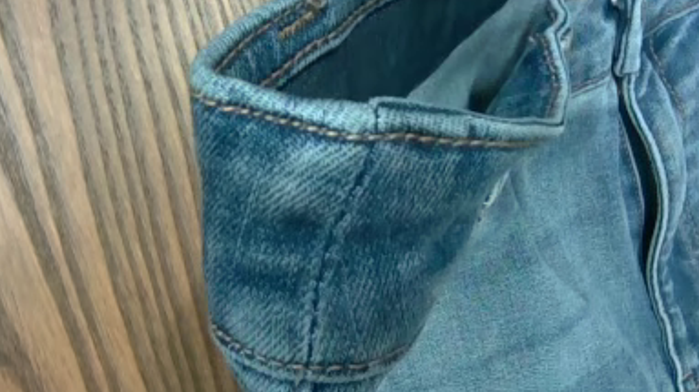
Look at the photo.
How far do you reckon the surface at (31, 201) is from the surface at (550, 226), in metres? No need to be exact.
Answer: 0.19
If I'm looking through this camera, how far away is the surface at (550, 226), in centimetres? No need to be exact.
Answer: 24
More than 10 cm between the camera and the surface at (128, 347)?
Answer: Yes.
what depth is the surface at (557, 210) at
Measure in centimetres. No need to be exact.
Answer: 24
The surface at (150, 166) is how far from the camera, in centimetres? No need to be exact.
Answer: 21
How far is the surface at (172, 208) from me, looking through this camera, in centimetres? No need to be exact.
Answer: 21
